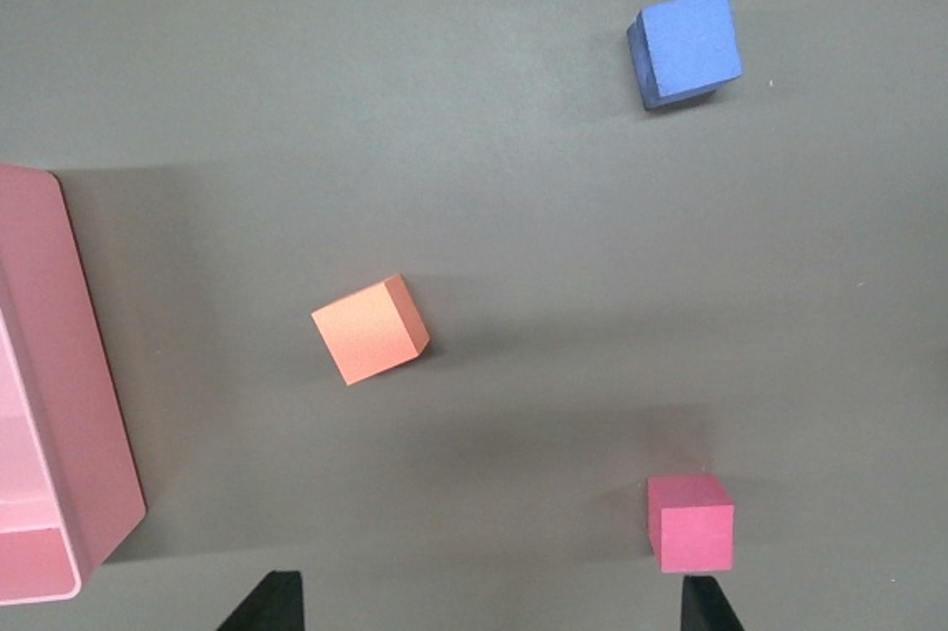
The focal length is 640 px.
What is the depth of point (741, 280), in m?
0.527
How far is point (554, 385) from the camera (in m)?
0.546
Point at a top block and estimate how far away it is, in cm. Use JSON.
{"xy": [683, 40], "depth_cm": 42.7}
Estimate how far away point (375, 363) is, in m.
0.477
